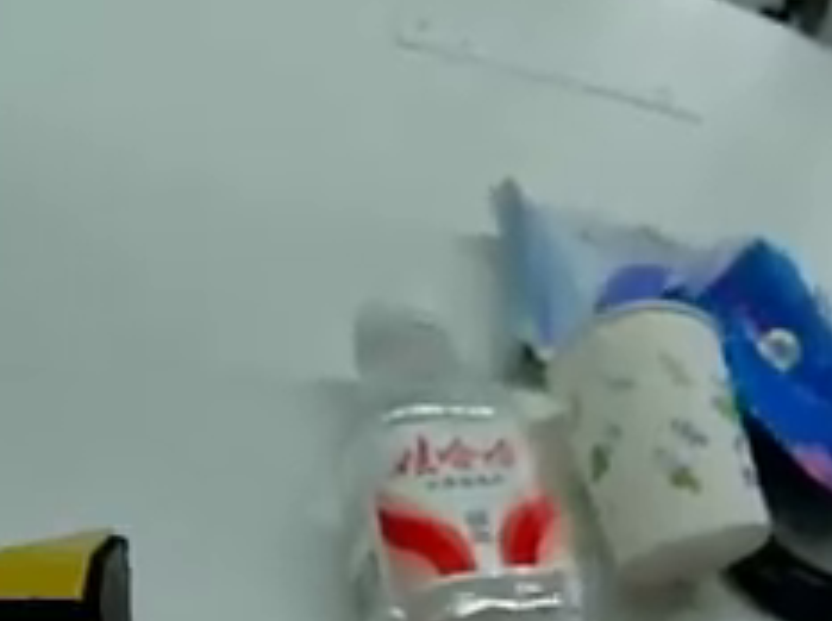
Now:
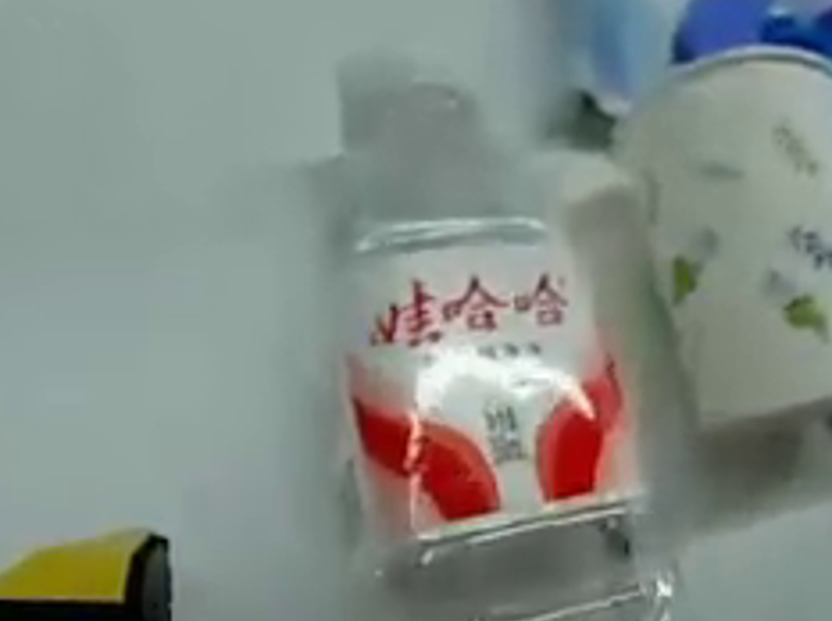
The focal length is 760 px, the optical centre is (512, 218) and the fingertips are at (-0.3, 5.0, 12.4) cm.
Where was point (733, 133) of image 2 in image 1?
[629, 358]
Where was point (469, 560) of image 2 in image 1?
out of view
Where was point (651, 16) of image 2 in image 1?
[578, 289]
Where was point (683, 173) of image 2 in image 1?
[595, 387]
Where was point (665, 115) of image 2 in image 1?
[582, 350]
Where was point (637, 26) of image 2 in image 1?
[567, 296]
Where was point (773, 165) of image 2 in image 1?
[657, 379]
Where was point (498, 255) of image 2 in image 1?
[471, 425]
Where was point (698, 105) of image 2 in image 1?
[605, 341]
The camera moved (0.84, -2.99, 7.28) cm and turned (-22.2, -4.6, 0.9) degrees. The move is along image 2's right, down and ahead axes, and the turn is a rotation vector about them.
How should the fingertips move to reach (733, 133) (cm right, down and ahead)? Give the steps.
In image 1: (629, 358)
Lens distortion: too large to triangulate
Estimated depth ≈ 16.8 cm
Right of the camera = (x - centre x) * depth / focal length = (733 - 512) * 16.8 / 760 = 4.9 cm
Down from the camera = (y - centre y) * depth / focal length = (133 - 218) * 16.8 / 760 = -1.9 cm
Offset = (right, down, depth) - fingertips = (4.9, -1.9, 16.8) - (-0.3, 5.0, 12.4) = (5.2, -6.9, 4.4) cm
Would the fingertips close on that exact spot? no
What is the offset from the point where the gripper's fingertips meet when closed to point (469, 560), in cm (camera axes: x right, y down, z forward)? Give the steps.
In image 1: out of view, so can't triangulate
Estimated depth ≈ 15.3 cm
Right of the camera ≈ -1.0 cm
Down from the camera ≈ 7.4 cm
Offset = (right, down, depth) - fingertips = (-1.0, 7.4, 15.3) - (-0.3, 5.0, 12.4) = (-0.7, 2.4, 2.9) cm
Would the fingertips close on that exact spot? no
